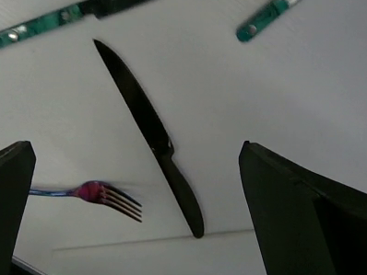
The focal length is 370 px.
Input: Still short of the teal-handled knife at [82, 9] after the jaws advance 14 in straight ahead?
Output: No
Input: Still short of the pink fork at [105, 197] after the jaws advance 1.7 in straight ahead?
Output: Yes
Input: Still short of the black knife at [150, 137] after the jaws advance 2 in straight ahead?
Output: Yes
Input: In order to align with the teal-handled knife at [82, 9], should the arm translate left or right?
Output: left
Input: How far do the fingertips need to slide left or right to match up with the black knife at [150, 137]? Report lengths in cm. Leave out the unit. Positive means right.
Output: 1.3
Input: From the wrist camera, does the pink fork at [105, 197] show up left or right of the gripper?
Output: left
